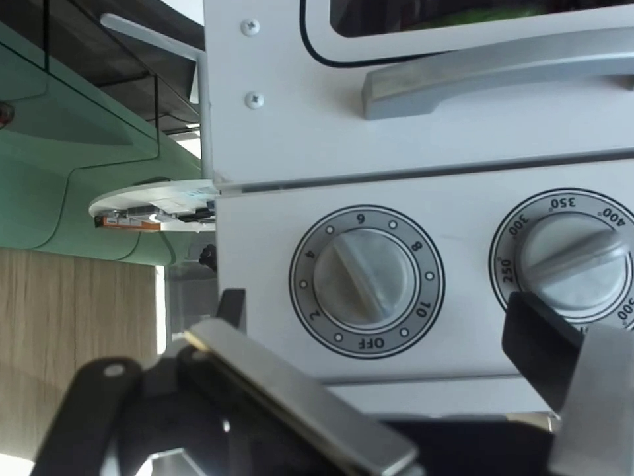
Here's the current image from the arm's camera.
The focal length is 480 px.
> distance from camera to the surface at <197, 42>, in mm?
2090mm
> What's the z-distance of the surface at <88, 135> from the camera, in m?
1.907m
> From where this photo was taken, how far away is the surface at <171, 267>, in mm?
3338mm
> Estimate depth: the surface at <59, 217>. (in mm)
2257mm
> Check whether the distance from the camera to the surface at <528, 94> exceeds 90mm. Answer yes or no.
yes
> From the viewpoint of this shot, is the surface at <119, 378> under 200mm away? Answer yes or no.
yes
